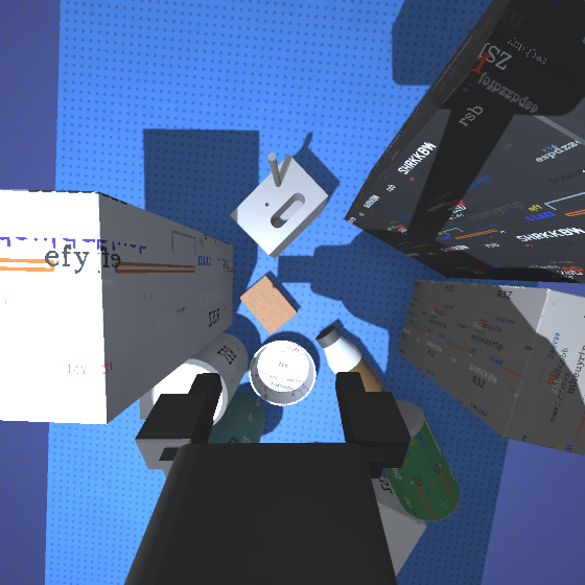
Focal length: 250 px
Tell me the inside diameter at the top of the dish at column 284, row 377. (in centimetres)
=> 8.0
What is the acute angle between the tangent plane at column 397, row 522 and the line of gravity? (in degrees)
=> 90
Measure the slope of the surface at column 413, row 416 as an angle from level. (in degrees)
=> 89
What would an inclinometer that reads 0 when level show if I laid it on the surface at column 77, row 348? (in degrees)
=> 0
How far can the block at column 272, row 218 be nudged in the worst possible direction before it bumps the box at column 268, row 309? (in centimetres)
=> 2.4
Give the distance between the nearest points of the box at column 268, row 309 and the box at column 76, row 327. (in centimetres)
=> 1.3
